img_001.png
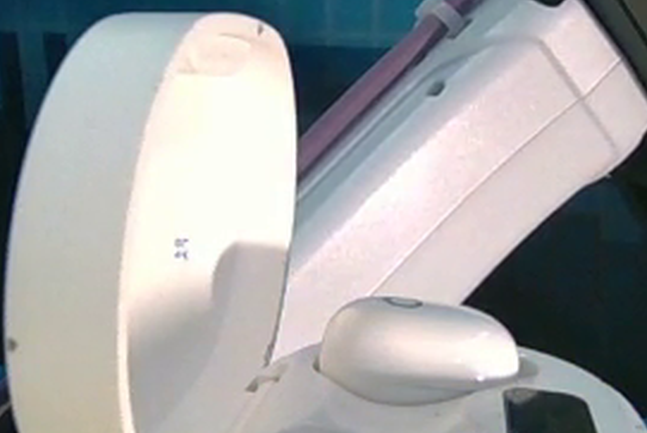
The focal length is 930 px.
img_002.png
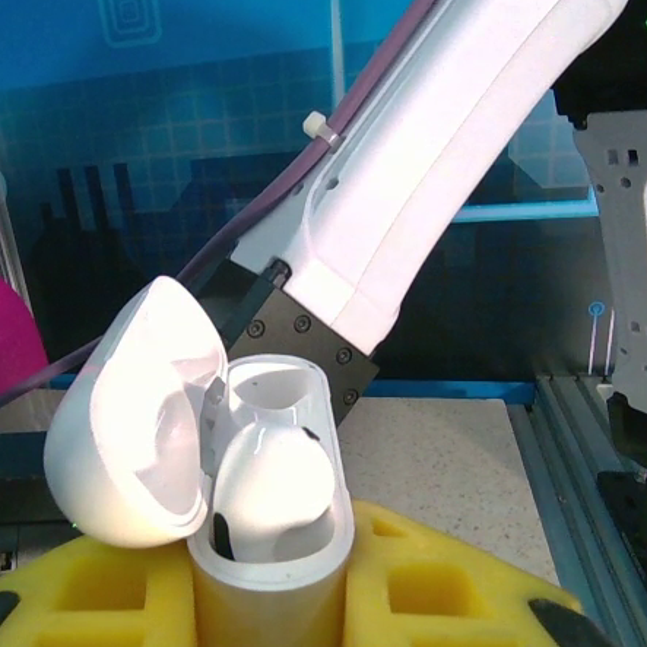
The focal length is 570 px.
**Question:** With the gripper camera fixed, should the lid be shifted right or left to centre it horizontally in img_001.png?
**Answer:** right

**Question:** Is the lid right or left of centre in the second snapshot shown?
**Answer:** left

